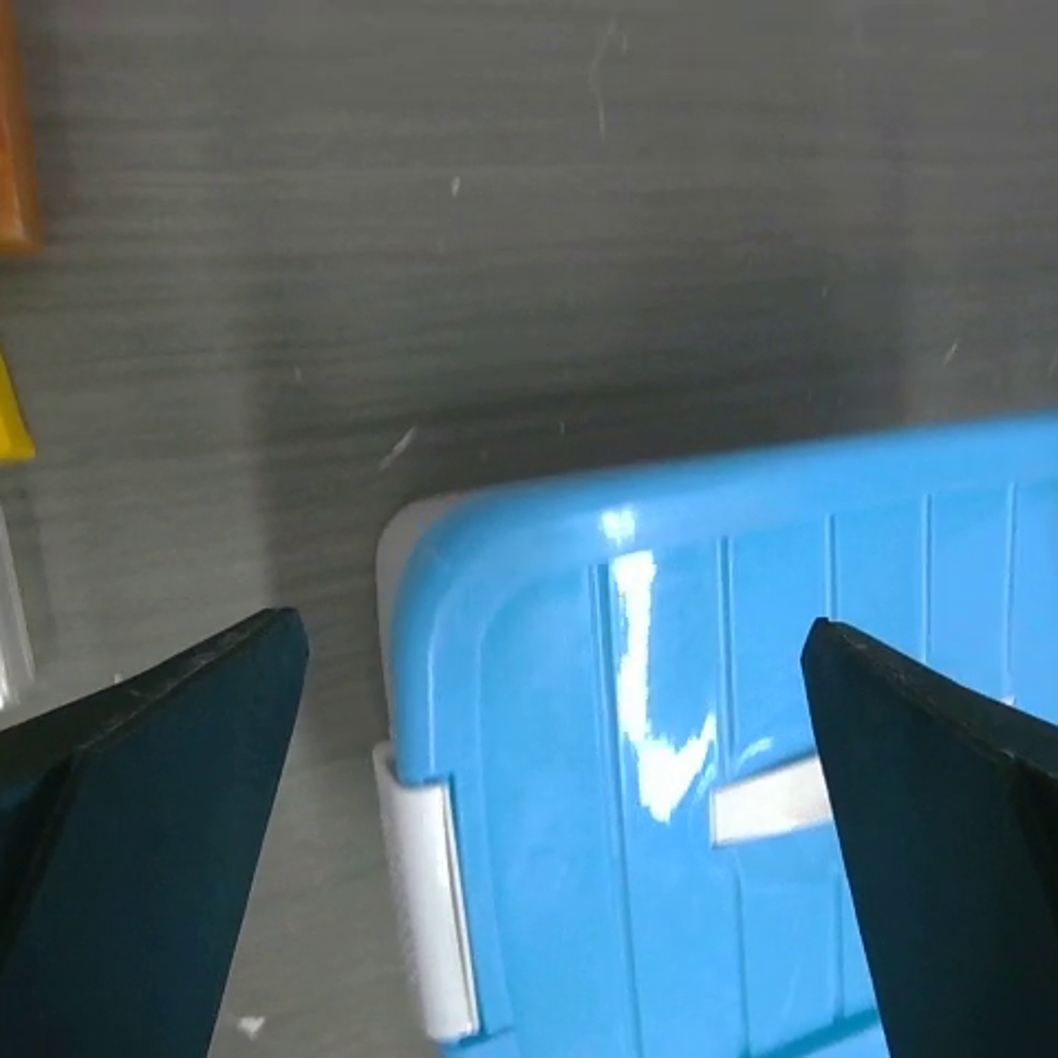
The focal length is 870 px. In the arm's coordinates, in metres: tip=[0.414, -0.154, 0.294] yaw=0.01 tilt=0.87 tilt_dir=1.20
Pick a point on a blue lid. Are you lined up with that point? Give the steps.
Blue lid: at (600, 629)
Going straight down, the gripper lands at: (421, 566)
Error right in the image ≈ 0.054 m
Error up in the image ≈ -0.022 m
Image right, in the arm's axes = (cos(yaw), sin(yaw)) = (cos(0.01), sin(0.01)) = (1.000, 0.010)
Image up, in the arm's axes = (-sin(yaw), cos(yaw)) = (-0.010, 1.000)
Move = error right × image right + error up × image up = 0.054 × (1.000, 0.010) + (-0.022) × (-0.010, 1.000) = (0.054, -0.021) m
Goal = tip + move = (0.414, -0.154) + (0.054, -0.021) = (0.468, -0.175) m
Length of the move = √(0.054² + (-0.021)²) = 0.058 m
Lined up (within 0.02 m)? 0.058 ≥ 0.02, so no
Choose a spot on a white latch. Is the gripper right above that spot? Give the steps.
White latch: at (419, 832)
Going straight down, the gripper lands at: (421, 566)
Error right in the image ≈ 0.000 m
Error up in the image ≈ -0.075 m
Image right, in the arm's axes = (cos(yaw), sin(yaw)) = (cos(0.01), sin(0.01)) = (1.000, 0.010)
Image up, in the arm's axes = (-sin(yaw), cos(yaw)) = (-0.010, 1.000)
Move = error right × image right + error up × image up = 0.000 × (1.000, 0.010) + (-0.075) × (-0.010, 1.000) = (0.001, -0.075) m
Goal = tip + move = (0.414, -0.154) + (0.001, -0.075) = (0.415, -0.229) m
Length of the move = √(0.001² + (-0.075)²) = 0.075 m
Lined up (within 0.02 m)? 0.075 ≥ 0.02, so no
